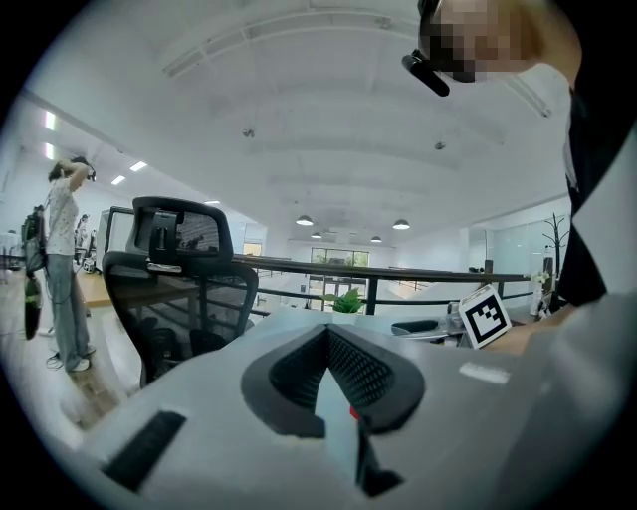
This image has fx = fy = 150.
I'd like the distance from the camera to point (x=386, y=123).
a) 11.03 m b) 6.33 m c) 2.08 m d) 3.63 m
c)
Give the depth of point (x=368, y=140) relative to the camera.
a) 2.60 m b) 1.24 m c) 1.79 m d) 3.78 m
a)
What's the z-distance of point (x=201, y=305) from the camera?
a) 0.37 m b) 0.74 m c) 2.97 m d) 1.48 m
a)
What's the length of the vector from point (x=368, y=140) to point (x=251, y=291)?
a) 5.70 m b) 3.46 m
b)
